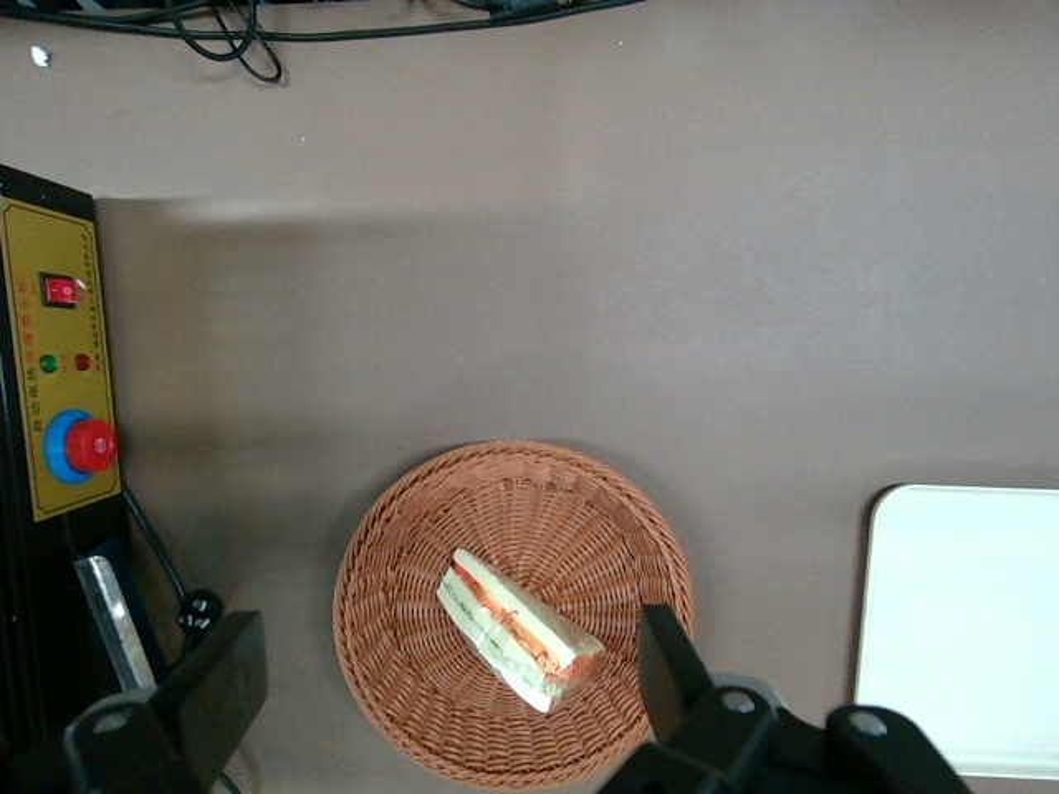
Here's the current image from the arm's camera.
gripper aperture needed for the sandwich @ <517, 629>?
Answer: 5.8cm.
what depth is the red button @ <91, 445> at
Answer: 51.0cm.
depth from camera for the basket @ <397, 513>
Answer: 52.4cm.
